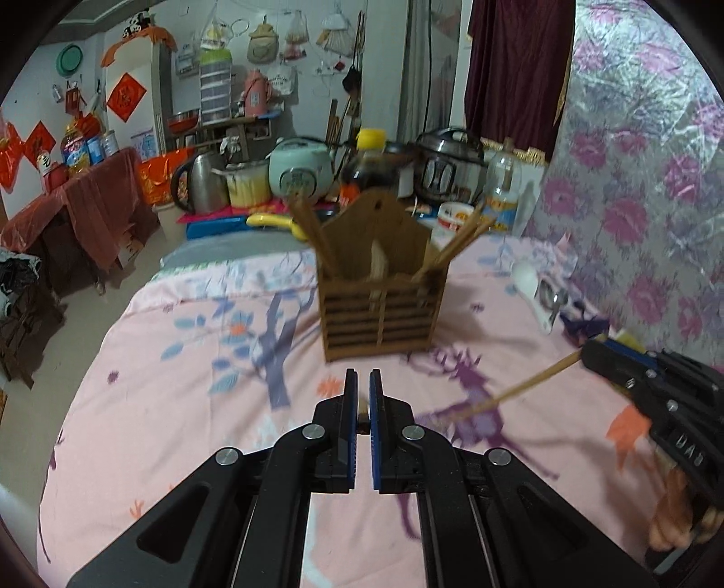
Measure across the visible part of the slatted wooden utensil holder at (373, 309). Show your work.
Real size ≈ 20.1 cm
Opposite edges: (372, 190), (390, 352)
Size in the image = √((390 − 372)² + (352 − 190)²) = 163 px
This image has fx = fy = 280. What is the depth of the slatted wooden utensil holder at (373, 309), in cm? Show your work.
Depth = focal length × real size ÷ size in the image = 280 × 20.1 ÷ 163 = 34.5 cm
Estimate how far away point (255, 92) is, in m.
1.379
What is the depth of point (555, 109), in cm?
44.1
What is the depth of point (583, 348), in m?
0.122
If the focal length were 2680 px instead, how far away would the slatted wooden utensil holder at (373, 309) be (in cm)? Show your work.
Depth = focal length × real size ÷ size in the image = 2680 × 20.1 ÷ 163 = 330.5 cm
